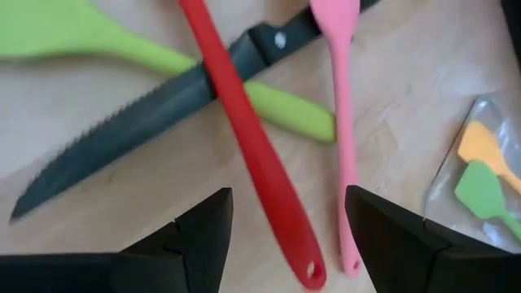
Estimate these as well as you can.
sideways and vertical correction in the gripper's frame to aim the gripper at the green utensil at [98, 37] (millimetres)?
left by 72 mm; up by 62 mm
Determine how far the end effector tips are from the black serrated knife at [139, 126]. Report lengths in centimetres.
6.4 cm
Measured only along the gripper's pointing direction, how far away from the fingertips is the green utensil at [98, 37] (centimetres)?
1.0 cm
